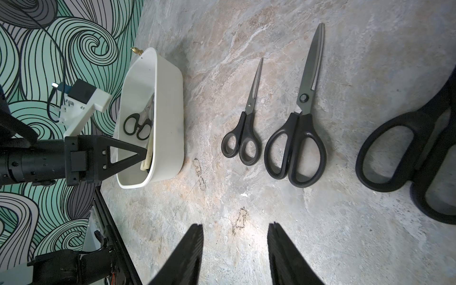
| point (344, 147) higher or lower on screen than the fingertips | Higher |
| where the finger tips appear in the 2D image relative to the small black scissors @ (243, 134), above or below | Below |
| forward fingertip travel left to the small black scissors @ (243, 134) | 13.6 cm |
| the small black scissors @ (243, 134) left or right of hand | Right |
